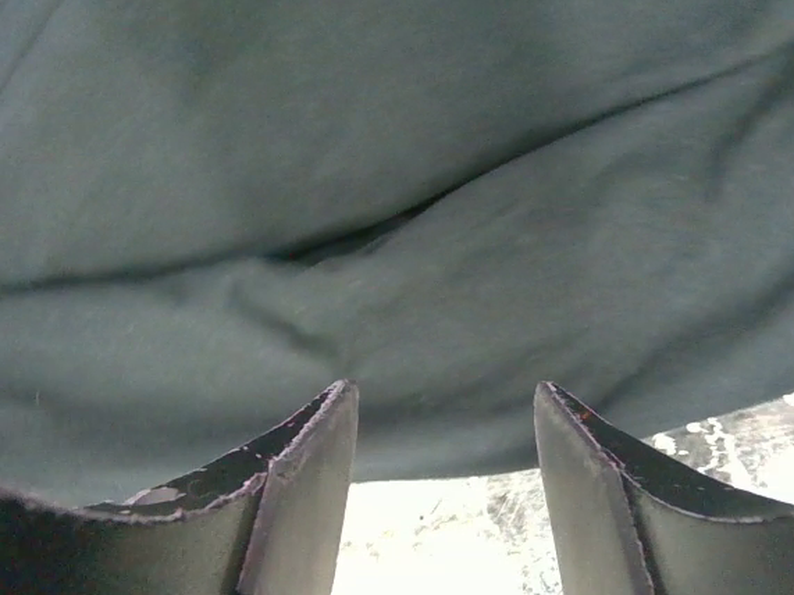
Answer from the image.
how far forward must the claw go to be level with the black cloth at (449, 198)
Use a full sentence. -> The fingertips would draw even with the black cloth at (449, 198) after a forward move of 7.8 cm.
